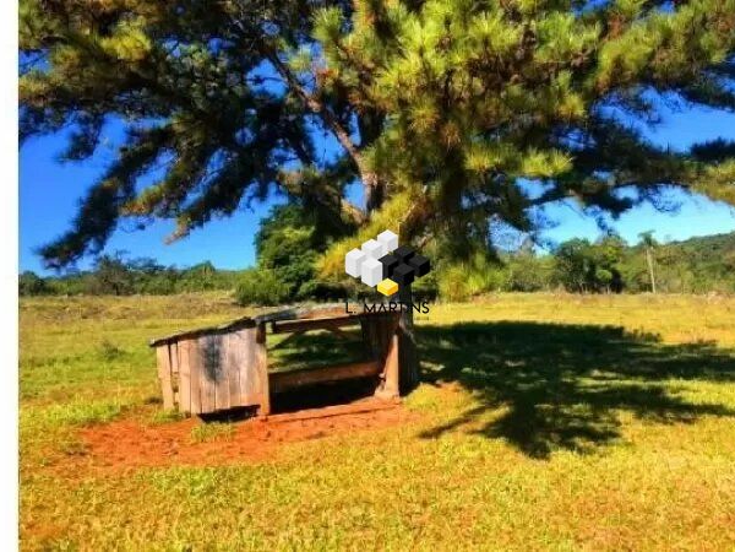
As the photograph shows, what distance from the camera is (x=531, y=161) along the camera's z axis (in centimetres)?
332

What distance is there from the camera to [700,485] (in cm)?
404

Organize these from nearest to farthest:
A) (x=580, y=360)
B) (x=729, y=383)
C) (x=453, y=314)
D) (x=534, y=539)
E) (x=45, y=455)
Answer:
(x=534, y=539) < (x=45, y=455) < (x=729, y=383) < (x=580, y=360) < (x=453, y=314)

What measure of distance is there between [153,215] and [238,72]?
1.58 m

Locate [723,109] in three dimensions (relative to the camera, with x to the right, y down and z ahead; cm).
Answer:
(293, -137, 566)

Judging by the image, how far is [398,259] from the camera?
381cm

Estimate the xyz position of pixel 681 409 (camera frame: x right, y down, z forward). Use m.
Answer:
(2.73, 1.16, 5.97)

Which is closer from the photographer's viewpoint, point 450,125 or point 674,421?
point 450,125

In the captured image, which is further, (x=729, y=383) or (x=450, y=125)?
(x=729, y=383)

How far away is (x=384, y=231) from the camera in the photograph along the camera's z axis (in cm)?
368

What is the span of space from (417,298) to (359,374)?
4.43 feet

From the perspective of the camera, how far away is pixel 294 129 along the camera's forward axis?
698 centimetres

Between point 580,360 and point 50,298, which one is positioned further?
point 580,360

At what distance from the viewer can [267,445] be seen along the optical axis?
5.02m

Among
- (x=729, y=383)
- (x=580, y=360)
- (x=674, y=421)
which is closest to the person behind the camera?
(x=674, y=421)

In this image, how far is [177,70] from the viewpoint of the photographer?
228 inches

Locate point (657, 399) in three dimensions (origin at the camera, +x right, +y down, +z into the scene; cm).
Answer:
(270, 115, 641)

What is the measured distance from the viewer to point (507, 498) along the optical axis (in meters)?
3.81

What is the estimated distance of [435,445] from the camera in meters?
4.88

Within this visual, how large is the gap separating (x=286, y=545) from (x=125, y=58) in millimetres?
3427

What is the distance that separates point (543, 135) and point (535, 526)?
6.81 feet

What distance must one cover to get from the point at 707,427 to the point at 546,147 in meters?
2.88

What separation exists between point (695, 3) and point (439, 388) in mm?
4047
